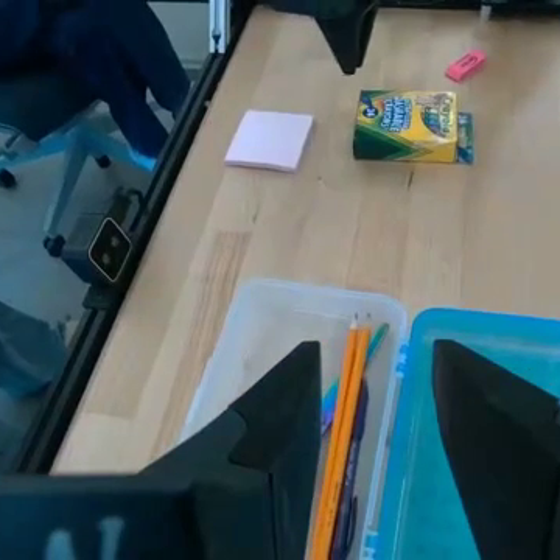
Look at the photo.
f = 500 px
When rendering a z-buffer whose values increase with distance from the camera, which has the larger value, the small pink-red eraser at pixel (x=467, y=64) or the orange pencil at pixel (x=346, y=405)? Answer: the small pink-red eraser
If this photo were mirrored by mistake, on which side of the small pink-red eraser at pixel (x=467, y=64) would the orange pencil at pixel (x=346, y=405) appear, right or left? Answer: right
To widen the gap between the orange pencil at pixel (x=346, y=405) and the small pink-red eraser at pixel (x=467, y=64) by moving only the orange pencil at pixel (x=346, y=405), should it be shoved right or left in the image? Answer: left
